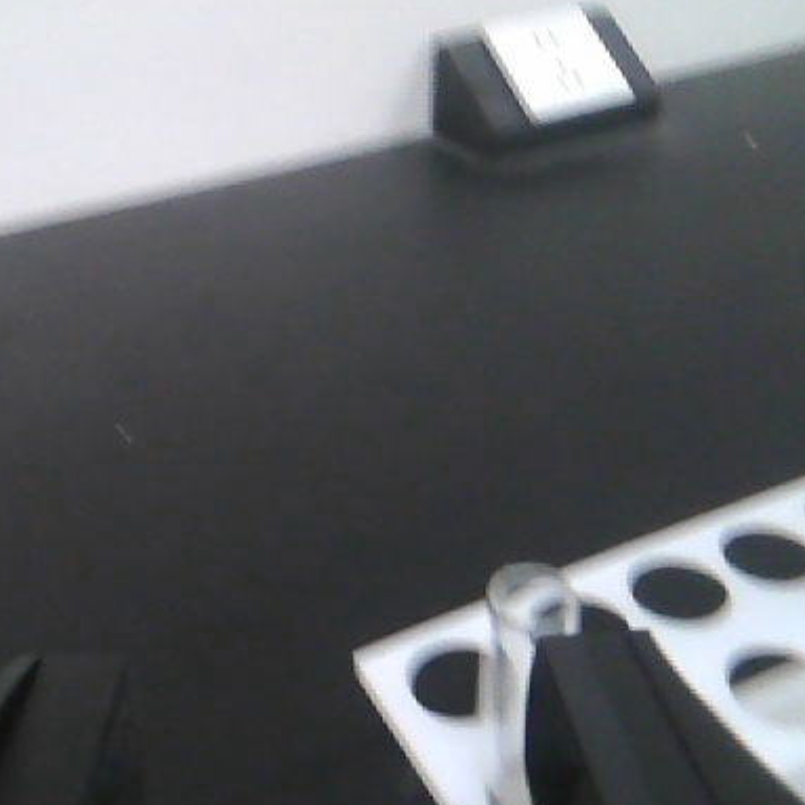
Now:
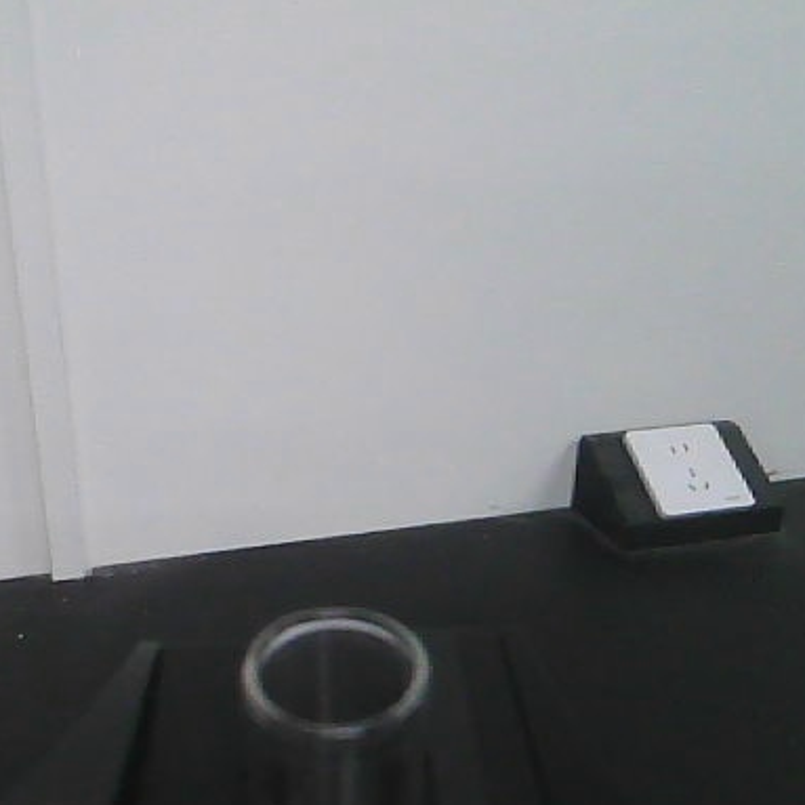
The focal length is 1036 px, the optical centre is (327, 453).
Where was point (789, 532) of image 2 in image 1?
[671, 122]
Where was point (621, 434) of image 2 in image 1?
[477, 26]
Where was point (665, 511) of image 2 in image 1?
[537, 117]
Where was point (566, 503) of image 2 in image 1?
[425, 122]
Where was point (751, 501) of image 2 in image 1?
[630, 95]
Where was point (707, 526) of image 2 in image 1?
[585, 127]
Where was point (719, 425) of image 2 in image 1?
[585, 6]
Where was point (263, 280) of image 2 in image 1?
out of view
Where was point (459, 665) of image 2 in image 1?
on the gripper
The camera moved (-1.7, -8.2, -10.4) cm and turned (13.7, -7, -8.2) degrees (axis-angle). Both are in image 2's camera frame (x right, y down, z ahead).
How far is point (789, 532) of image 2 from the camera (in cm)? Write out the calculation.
Match in image 1: (671, 122)
Lens distortion: small
Without the rotation = (671, 122) rotated by (-13.7, 7, 8.2) degrees = (828, 431)
Shift in y = 431 - 532 = -101 px
Pixels from centre = 431 - 453 = -22 px
Depth = (focal length * move down - pixels from centre * move ahead) / shift = (1036 * (-8.2) - (-22) * (-10.4)) / (-101) = (-8495.2 - 228.8) / (-101) = -8724 / (-101) = 86.4 cm
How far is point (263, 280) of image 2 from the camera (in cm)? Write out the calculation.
Match in image 1: out of view, so can't triangulate
Depth ≈ 76.7 cm
